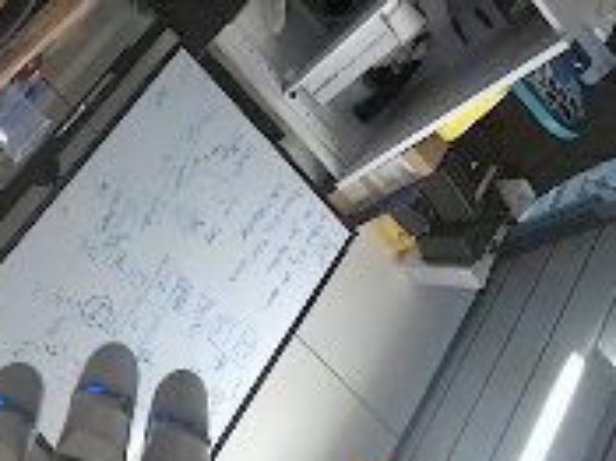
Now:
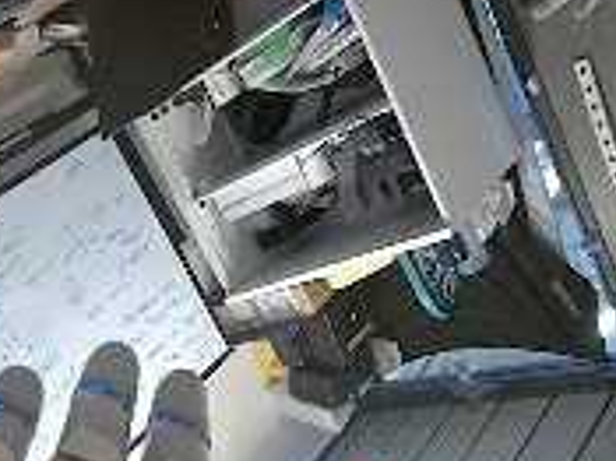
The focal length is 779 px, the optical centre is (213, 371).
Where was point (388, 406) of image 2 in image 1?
[530, 246]
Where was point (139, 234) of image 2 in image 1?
[237, 144]
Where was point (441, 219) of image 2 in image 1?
[553, 32]
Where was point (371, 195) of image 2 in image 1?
[469, 28]
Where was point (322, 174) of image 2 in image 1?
[411, 23]
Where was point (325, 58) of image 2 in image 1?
out of view
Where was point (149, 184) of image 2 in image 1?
[237, 90]
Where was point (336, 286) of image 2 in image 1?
[450, 138]
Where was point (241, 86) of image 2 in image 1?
out of view
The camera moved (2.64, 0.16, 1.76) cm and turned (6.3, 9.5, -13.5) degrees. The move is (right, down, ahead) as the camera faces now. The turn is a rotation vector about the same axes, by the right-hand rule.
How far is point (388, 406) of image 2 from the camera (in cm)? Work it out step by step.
Same point in image 1: (530, 246)
Lens distortion: small, but non-square pixels can throw off triangulation
Estimated depth ~ 317.3 cm
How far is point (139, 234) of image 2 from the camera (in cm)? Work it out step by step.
Same point in image 1: (237, 144)
Lens distortion: small, but non-square pixels can throw off triangulation
Estimated depth ~ 229.6 cm
